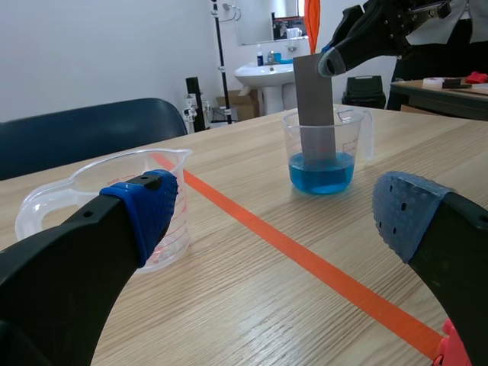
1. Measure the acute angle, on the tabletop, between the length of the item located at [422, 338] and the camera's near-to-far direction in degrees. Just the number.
32
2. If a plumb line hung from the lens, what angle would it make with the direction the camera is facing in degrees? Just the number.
66
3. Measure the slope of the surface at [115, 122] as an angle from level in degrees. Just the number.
53
